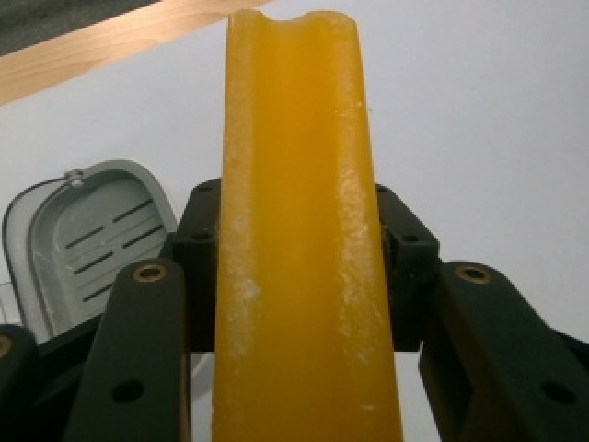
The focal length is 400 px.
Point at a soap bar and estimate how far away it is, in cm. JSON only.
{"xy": [304, 374], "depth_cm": 6.9}
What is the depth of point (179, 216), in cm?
26.2
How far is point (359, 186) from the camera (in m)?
0.081
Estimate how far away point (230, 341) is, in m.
0.071
